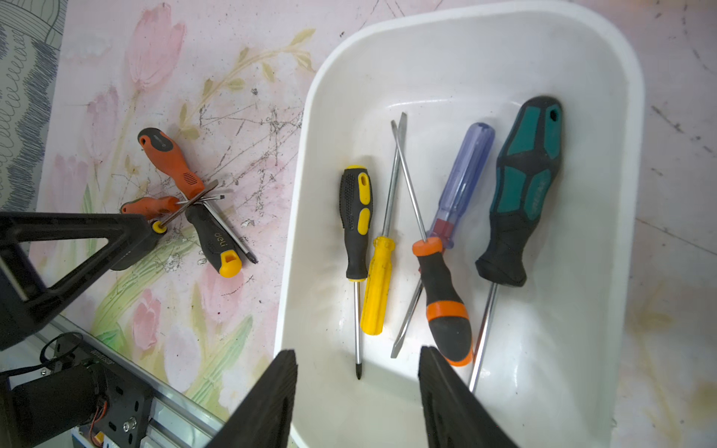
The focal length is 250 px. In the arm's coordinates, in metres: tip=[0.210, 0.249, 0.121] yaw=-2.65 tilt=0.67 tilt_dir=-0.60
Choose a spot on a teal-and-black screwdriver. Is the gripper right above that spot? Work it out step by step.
Teal-and-black screwdriver: pixel (520, 186)
Where the gripper would land: (404, 305)
Gap right in the image ≈ 0.075 m
Gap up in the image ≈ 0.075 m
Image right, in the arm's axes = (cos(yaw), sin(yaw)) = (cos(-2.65), sin(-2.65)) = (-0.882, -0.472)
Image up, in the arm's axes = (-sin(yaw), cos(yaw)) = (0.472, -0.882)
Move = gap right × image right + gap up × image up = 0.075 × (-0.882, -0.472) + 0.075 × (0.472, -0.882) = (-0.031, -0.102) m
Goal = tip + move = (0.210, 0.249) + (-0.031, -0.102) = (0.179, 0.147) m
Distance to move = √((-0.031)² + (-0.102)²) = 0.107 m
Lined up (within 0.02 m)? 0.107 ≥ 0.02, so no
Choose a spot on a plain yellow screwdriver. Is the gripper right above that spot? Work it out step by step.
Plain yellow screwdriver: pixel (378, 288)
Where the gripper would land: (404, 305)
Gap right in the image ≈ -0.015 m
Gap up in the image ≈ 0.014 m
Image right, in the arm's axes = (cos(yaw), sin(yaw)) = (cos(-2.65), sin(-2.65)) = (-0.882, -0.472)
Image up, in the arm's axes = (-sin(yaw), cos(yaw)) = (0.472, -0.882)
Move = gap right × image right + gap up × image up = -0.015 × (-0.882, -0.472) + 0.014 × (0.472, -0.882) = (0.020, -0.005) m
Goal = tip + move = (0.210, 0.249) + (0.020, -0.005) = (0.230, 0.244) m
Distance to move = √(0.020² + (-0.005)²) = 0.021 m
Lined up (within 0.02 m)? 0.021 ≥ 0.02, so no
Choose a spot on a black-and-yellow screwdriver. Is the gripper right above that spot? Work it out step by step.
Black-and-yellow screwdriver: pixel (355, 221)
Where the gripper would land: (404, 305)
Gap right in the image ≈ -0.031 m
Gap up in the image ≈ 0.061 m
Image right, in the arm's axes = (cos(yaw), sin(yaw)) = (cos(-2.65), sin(-2.65)) = (-0.882, -0.472)
Image up, in the arm's axes = (-sin(yaw), cos(yaw)) = (0.472, -0.882)
Move = gap right × image right + gap up × image up = -0.031 × (-0.882, -0.472) + 0.061 × (0.472, -0.882) = (0.056, -0.039) m
Goal = tip + move = (0.210, 0.249) + (0.056, -0.039) = (0.266, 0.210) m
Distance to move = √(0.056² + (-0.039)²) = 0.068 m
Lined up (within 0.02 m)? 0.068 ≥ 0.02, so no
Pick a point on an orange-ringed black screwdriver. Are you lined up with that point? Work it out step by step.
Orange-ringed black screwdriver: pixel (443, 298)
Where the gripper would land: (404, 305)
Gap right in the image ≈ 0.030 m
Gap up in the image ≈ 0.011 m
Image right, in the arm's axes = (cos(yaw), sin(yaw)) = (cos(-2.65), sin(-2.65)) = (-0.882, -0.472)
Image up, in the arm's axes = (-sin(yaw), cos(yaw)) = (0.472, -0.882)
Move = gap right × image right + gap up × image up = 0.030 × (-0.882, -0.472) + 0.011 × (0.472, -0.882) = (-0.021, -0.024) m
Goal = tip + move = (0.210, 0.249) + (-0.021, -0.024) = (0.189, 0.225) m
Distance to move = √((-0.021)² + (-0.024)²) = 0.032 m
Lined up (within 0.02 m)? 0.032 ≥ 0.02, so no
